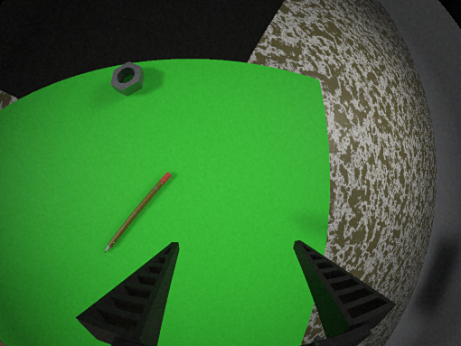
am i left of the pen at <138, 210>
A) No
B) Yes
A) No
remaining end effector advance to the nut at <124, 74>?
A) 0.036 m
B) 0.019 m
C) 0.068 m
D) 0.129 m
D) 0.129 m
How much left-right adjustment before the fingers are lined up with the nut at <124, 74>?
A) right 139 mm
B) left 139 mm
B) left 139 mm
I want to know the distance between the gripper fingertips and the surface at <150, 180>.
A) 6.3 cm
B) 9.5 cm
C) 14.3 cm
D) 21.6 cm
C) 14.3 cm
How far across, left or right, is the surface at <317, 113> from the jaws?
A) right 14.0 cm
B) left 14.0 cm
A) right 14.0 cm
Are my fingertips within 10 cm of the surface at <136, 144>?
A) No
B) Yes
A) No
